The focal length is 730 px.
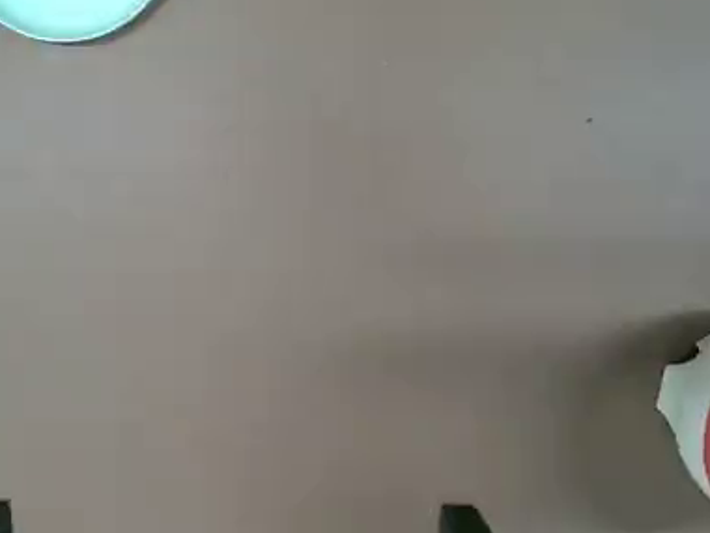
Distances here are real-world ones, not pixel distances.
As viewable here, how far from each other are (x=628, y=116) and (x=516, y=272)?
15.4cm

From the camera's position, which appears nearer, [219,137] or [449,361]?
[219,137]

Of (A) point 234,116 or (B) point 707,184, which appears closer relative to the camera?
(A) point 234,116

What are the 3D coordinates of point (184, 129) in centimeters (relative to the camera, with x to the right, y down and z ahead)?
(-14.1, -11.2, 58.5)

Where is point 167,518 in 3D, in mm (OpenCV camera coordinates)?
(-167, 225, 626)

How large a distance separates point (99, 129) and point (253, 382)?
0.813 feet

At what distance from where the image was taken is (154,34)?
1.883 ft

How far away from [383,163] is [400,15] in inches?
4.64

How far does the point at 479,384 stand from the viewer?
0.637 metres

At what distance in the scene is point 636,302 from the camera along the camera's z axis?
641 mm

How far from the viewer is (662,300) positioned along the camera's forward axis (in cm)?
64.2

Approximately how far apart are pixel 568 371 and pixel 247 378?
0.902 ft

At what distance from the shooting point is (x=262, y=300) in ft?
2.000

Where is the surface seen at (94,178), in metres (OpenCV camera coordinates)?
(-0.217, -0.073, 0.583)

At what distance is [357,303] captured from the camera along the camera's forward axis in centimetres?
61.8

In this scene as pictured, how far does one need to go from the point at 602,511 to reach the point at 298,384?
0.292 metres

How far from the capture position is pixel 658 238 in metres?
0.635

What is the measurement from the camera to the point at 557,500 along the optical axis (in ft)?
2.155

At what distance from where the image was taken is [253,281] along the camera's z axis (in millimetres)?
607

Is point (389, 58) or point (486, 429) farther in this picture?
point (486, 429)

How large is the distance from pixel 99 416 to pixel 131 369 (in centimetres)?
5.1
